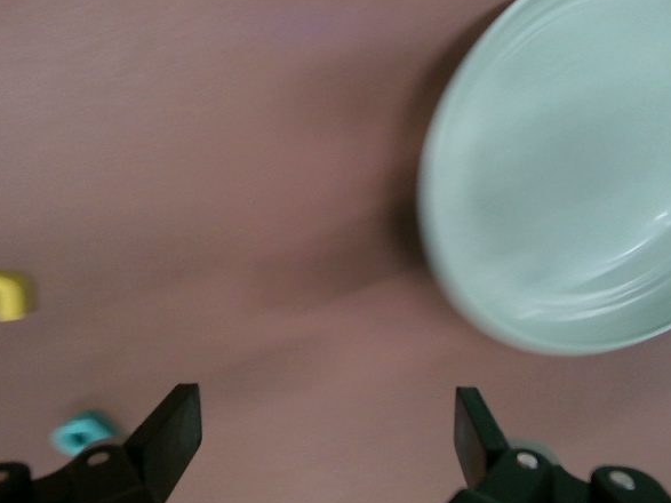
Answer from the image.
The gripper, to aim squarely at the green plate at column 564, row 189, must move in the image up.
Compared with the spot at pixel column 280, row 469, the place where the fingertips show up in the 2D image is higher.
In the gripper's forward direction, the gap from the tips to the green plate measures 75 millimeters.
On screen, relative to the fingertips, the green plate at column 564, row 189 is higher.
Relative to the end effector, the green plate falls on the right.
